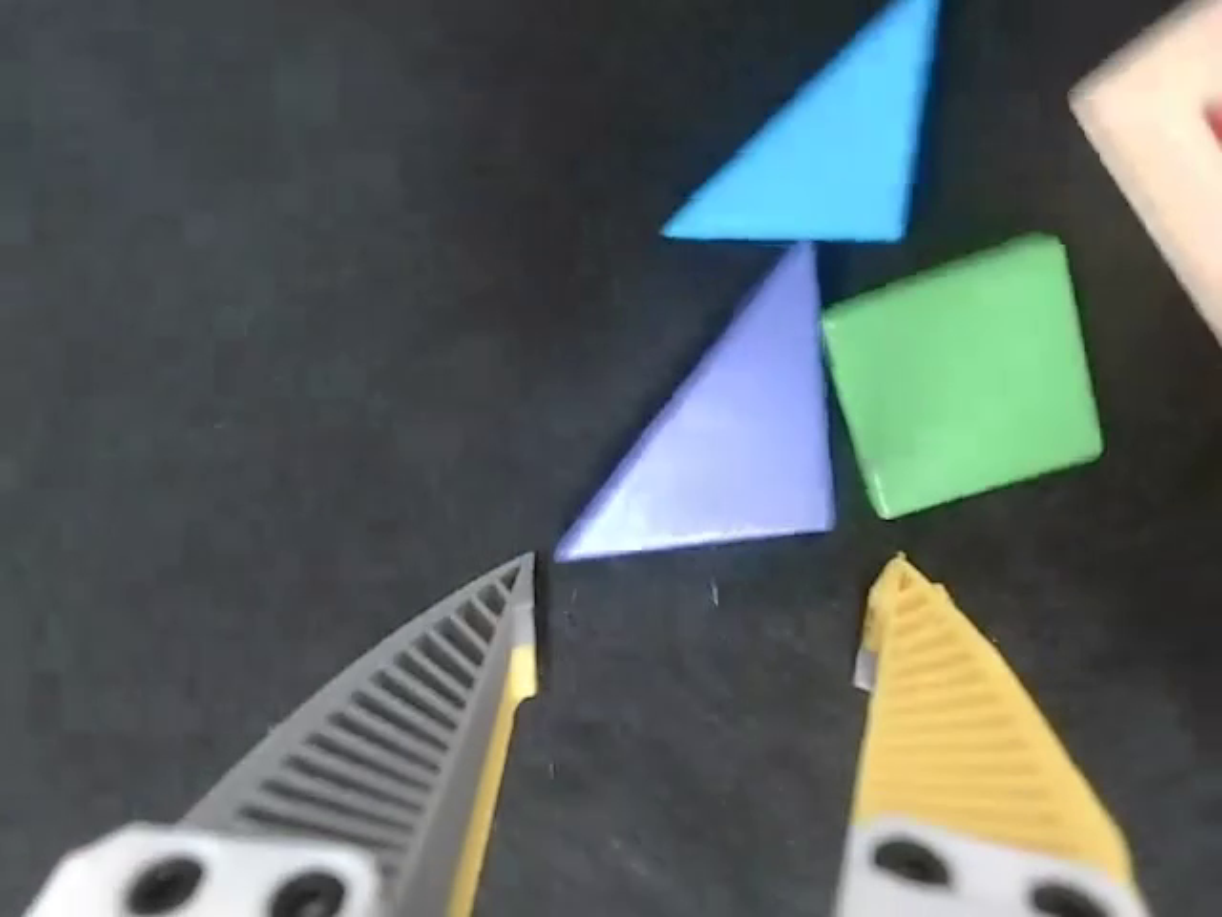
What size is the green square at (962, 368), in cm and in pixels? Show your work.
Real size ≈ 3.5 cm
Edge pixels: (934, 270), (997, 488)
Apparent size = √((997 − 934)² + (488 − 270)²) = 227 px
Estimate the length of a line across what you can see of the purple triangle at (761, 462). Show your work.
Real size ≈ 3.3 cm
Edge pixels: (674, 394), (834, 519)
Apparent size = √((834 − 674)² + (519 − 394)²) = 203 px
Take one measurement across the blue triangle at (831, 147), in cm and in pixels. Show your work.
Real size ≈ 2.4 cm
Edge pixels: (788, 103), (906, 223)
Apparent size = √((906 − 788)² + (223 − 103)²) = 168 px
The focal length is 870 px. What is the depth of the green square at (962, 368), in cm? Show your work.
Distance = focal length × real size ÷ apparent size = 870 × 3.5 ÷ 227 = 13.4 cm
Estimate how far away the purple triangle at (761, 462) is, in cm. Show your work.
Distance = focal length × real size ÷ apparent size = 870 × 3.3 ÷ 203 = 14.1 cm
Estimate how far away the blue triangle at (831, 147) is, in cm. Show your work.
Distance = focal length × real size ÷ apparent size = 870 × 2.4 ÷ 168 = 12.4 cm
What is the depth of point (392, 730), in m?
0.094
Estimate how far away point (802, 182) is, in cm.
12.4
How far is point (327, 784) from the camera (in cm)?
8.6
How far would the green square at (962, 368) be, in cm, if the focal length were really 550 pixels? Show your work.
Distance = focal length × real size ÷ apparent size = 550 × 3.5 ÷ 227 = 8.5 cm
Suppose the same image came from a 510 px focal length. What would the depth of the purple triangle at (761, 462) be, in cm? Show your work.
Distance = focal length × real size ÷ apparent size = 510 × 3.3 ÷ 203 = 8.3 cm
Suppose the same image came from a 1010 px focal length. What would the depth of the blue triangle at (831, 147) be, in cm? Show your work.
Distance = focal length × real size ÷ apparent size = 1010 × 2.4 ÷ 168 = 14.4 cm
